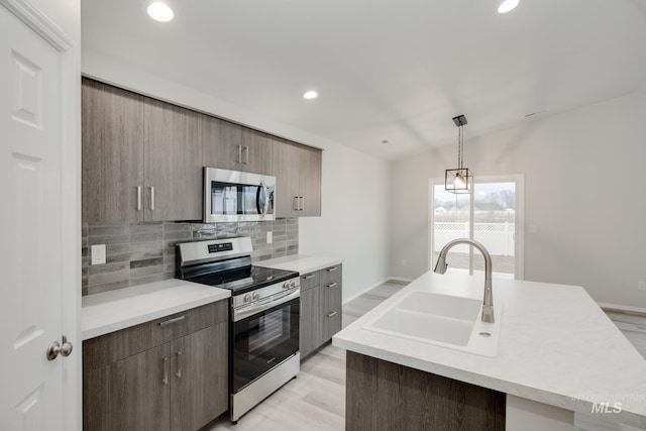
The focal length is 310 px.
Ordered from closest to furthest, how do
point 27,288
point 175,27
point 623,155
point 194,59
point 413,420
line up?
point 27,288 < point 413,420 < point 175,27 < point 194,59 < point 623,155

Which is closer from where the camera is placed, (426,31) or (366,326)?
(366,326)

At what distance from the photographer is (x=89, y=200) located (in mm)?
1636

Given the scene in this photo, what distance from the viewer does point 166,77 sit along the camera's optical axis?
2.16 metres

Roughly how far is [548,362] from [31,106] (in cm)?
197

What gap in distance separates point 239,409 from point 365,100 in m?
2.86

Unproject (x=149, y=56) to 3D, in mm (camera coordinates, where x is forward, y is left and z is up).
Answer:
(1905, 1063, 979)

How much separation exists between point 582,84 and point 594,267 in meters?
2.75

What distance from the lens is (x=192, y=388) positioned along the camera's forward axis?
1858 millimetres

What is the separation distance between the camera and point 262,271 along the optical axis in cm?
267

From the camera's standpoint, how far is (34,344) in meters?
1.02

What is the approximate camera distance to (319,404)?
237 centimetres

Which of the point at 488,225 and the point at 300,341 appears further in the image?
the point at 488,225

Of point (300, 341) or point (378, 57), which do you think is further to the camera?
point (300, 341)

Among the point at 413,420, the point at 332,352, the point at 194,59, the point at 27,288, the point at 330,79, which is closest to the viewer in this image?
the point at 27,288

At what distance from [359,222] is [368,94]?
2508 mm

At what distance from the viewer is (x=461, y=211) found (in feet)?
18.6

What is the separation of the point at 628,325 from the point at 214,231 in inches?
207

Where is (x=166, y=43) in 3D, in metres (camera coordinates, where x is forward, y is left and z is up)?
(1.83, 0.93, 1.01)

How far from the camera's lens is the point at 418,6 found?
187 cm

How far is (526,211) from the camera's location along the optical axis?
5.19m

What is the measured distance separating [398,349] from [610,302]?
210 inches

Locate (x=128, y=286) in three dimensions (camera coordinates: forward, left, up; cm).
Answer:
(207, 130, -47)
